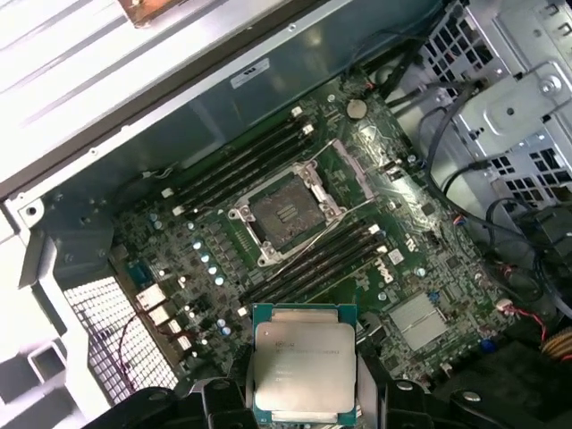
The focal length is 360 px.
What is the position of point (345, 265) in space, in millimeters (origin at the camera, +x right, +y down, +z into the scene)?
(60, 46, 351)

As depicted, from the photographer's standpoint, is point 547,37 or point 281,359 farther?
point 547,37

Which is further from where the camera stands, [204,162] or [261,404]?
[204,162]

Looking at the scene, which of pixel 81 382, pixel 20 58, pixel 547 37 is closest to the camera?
pixel 81 382

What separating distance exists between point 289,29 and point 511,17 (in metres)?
0.194

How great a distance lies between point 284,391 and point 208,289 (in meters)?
0.218

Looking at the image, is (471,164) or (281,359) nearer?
(281,359)

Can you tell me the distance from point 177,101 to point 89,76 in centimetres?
24.0

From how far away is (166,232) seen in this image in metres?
0.355

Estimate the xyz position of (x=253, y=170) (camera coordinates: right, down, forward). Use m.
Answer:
(-0.032, -0.049, 0.355)

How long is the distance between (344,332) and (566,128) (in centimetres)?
26.1

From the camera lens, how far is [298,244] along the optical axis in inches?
13.93

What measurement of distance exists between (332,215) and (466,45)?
189mm

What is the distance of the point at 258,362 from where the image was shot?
151 mm

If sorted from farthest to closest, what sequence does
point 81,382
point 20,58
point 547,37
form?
point 20,58
point 547,37
point 81,382

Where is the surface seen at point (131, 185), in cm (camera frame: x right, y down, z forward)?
(-13.5, -3.0, 31.1)

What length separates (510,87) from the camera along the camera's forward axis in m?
0.274

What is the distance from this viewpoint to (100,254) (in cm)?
28.6

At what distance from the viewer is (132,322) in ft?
0.992

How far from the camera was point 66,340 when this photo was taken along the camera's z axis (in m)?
0.217

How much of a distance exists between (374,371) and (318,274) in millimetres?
225

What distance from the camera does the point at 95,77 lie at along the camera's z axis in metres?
0.376

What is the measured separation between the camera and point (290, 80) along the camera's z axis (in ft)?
0.994
